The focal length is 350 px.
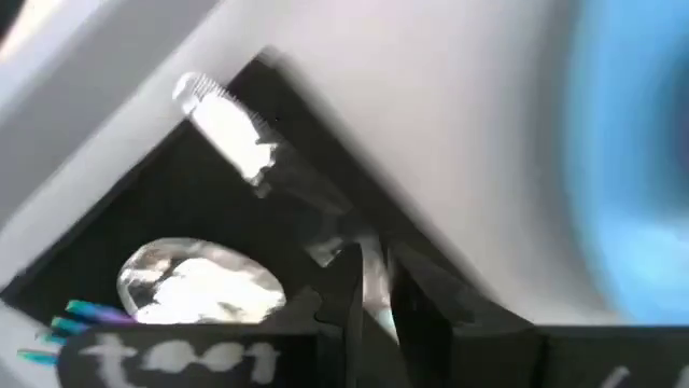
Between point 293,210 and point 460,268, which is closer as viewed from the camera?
point 293,210

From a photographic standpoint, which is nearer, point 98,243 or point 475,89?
point 98,243

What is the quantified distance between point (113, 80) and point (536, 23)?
0.154 meters

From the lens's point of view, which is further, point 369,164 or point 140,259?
point 369,164

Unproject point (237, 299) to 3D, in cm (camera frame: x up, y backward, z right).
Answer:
(-3.4, -11.8, -3.7)

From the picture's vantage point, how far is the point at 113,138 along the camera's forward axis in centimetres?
11.4

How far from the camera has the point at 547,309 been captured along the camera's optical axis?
0.164 metres

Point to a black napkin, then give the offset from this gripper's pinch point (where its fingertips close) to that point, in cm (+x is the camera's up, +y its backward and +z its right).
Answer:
(162, 205), offset (1.6, -0.8, -7.3)

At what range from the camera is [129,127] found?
0.115 metres

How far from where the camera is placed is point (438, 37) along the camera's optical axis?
0.136 meters

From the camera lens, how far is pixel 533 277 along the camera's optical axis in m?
0.162

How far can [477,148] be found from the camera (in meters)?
0.146

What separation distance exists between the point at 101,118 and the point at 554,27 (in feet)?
0.549

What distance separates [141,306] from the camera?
111mm

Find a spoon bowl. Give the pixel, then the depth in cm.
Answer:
(199,281), 11.4 cm

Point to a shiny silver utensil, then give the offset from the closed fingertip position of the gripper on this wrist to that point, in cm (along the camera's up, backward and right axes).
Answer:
(233, 136), offset (4.0, -0.8, -4.8)

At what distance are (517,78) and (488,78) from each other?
1.3 centimetres

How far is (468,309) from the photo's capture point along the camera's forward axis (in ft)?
0.212

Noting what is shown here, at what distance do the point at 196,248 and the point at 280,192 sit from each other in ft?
0.110

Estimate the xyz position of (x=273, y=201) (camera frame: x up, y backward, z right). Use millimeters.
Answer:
(-1, -125, -26)
